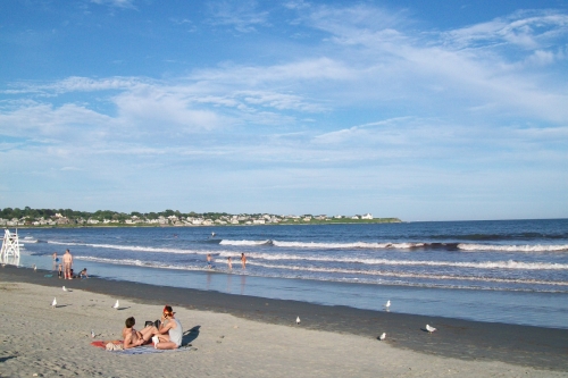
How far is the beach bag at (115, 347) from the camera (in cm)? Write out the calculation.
Opposite edges: (105, 346), (123, 347)
Physical size ≈ 32.6 cm
Size in the image = √((123 − 105)² + (347 − 346)²) = 18 px
Focal length ≈ 490 px
Depth = focal length × physical size ÷ size in the image = 490 × 32.6 ÷ 18 = 887.4 cm
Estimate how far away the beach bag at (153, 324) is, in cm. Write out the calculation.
Opposite edges: (144, 322), (160, 324)
Physical size ≈ 33.4 cm
Size in the image = √((160 − 144)² + (324 − 322)²) = 16 px
Depth = focal length × physical size ÷ size in the image = 490 × 33.4 ÷ 16 = 1022.9 cm
